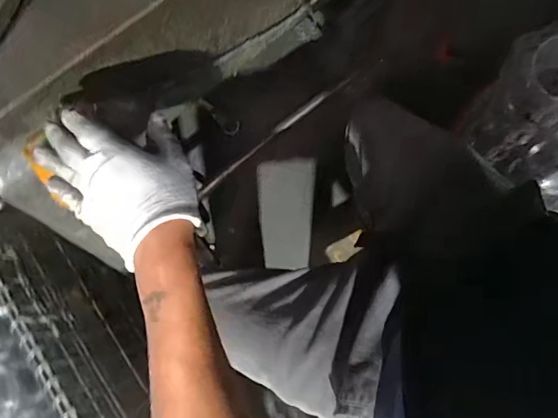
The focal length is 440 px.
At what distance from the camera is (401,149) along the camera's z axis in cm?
62.7

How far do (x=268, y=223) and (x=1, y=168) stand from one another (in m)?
0.651

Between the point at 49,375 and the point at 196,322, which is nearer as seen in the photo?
the point at 196,322

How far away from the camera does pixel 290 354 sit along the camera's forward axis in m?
0.541

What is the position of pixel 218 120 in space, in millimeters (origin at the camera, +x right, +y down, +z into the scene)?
(-162, -237, 1187)

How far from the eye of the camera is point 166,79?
0.508 metres

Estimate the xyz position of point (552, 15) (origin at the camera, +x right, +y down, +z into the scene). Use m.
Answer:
(0.778, -0.550, 1.243)

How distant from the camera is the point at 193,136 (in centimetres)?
118.9

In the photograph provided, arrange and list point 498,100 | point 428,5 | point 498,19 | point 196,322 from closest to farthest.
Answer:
1. point 196,322
2. point 498,100
3. point 428,5
4. point 498,19

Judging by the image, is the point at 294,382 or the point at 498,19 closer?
the point at 294,382

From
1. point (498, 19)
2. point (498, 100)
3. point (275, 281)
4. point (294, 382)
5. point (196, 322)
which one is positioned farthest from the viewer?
point (498, 19)

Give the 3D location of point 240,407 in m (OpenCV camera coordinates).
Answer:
(-0.094, 0.490, 1.087)

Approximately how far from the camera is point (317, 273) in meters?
0.590

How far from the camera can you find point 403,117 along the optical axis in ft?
2.182

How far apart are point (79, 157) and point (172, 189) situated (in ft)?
0.295

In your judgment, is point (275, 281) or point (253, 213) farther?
point (253, 213)

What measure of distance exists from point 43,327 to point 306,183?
0.642m

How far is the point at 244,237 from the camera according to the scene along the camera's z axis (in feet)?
3.715

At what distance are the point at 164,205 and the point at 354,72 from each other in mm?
811

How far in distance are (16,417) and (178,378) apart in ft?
1.796

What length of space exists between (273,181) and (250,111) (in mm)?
219

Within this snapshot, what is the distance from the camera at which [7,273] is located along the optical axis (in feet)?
2.300

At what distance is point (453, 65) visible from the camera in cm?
98.0
